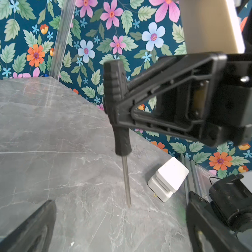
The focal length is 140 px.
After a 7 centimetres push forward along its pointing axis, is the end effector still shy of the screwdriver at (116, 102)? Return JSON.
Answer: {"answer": false}
